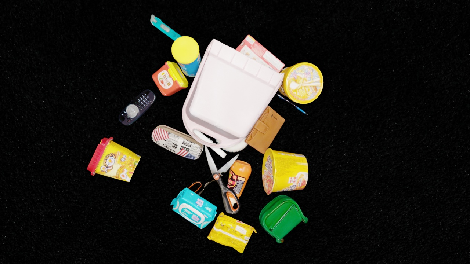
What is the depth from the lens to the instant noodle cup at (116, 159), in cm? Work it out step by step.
Opposite edges: (94, 152), (134, 171)
Physical size across the view ≈ 13.3 cm
Size in pixels = √((134 - 94)² + (171 - 152)²) = 44 px
Focal length ≈ 340 px
Depth = focal length × physical size / size in pixels = 340 × 13.3 / 44 = 102.8 cm
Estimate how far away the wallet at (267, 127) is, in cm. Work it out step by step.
Opposite edges: (277, 112), (253, 148)
Physical size across the view ≈ 13.2 cm
Size in pixels = √((277 - 253)² + (148 - 112)²) = 43 px
Depth = focal length × physical size / size in pixels = 340 × 13.2 / 43 = 104.4 cm
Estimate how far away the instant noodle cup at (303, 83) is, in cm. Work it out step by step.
Opposite edges: (278, 89), (322, 88)
Physical size across the view ≈ 13.2 cm
Size in pixels = √((322 - 278)² + (89 - 88)²) = 44 px
Depth = focal length × physical size / size in pixels = 340 × 13.2 / 44 = 102.0 cm
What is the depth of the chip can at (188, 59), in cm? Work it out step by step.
Opposite edges: (187, 36), (187, 76)
Physical size across the view ≈ 11.5 cm
Size in pixels = 76 - 36 = 40 px
Depth = focal length × physical size / size in pixels = 340 × 11.5 / 40 = 97.8 cm
